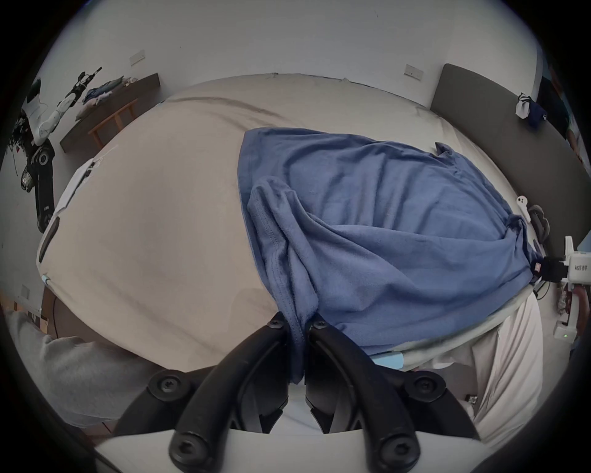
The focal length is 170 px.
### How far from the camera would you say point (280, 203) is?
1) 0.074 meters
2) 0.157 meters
2)

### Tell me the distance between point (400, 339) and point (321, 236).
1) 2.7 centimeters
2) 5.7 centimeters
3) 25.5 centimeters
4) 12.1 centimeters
4)

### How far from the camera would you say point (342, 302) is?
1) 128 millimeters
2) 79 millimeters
1)

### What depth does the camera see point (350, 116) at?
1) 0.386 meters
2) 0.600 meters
1)

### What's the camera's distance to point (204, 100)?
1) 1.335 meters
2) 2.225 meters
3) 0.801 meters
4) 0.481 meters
4)

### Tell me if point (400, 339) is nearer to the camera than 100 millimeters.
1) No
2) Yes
1)

